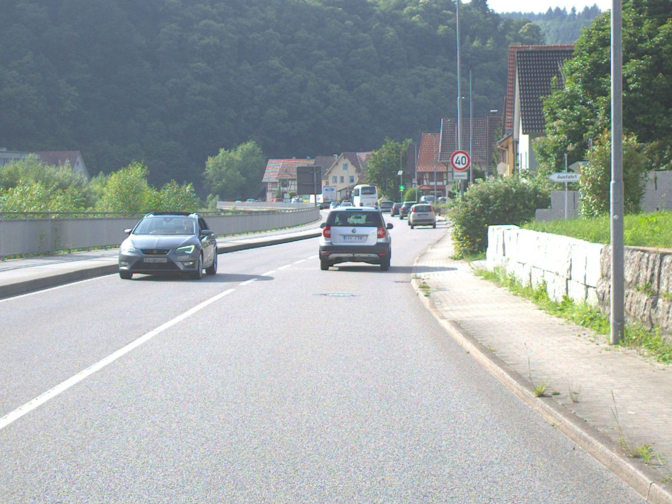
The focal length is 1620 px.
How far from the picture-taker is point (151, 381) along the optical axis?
1438 centimetres

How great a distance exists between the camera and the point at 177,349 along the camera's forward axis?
17715 millimetres

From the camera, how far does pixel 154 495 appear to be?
8740 millimetres

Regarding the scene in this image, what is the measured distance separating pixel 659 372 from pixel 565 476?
495 centimetres

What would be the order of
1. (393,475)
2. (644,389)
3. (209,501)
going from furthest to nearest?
(644,389) > (393,475) > (209,501)

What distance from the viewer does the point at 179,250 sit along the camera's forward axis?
35348 millimetres

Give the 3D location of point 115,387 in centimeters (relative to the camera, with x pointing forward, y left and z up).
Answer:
(1377, 188, -115)

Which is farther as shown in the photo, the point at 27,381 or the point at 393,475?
the point at 27,381

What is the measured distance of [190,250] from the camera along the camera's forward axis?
35331mm

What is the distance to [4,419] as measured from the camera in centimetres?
1175

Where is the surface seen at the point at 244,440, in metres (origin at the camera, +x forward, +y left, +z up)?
(10.85, 0.61, -1.26)

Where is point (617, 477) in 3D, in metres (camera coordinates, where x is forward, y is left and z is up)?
(9.56, -1.66, -1.32)

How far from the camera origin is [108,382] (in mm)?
14262

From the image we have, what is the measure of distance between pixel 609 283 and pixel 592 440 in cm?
1018

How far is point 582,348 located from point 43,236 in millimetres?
27774

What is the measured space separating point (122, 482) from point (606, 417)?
151 inches

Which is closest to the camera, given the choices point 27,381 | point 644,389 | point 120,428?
point 120,428

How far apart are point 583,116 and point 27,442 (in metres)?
38.4

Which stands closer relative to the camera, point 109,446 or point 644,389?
point 109,446

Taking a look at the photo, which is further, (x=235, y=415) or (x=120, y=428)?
(x=235, y=415)

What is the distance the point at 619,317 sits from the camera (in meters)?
19.0

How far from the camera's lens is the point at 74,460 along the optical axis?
996 centimetres

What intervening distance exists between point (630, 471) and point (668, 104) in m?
38.1
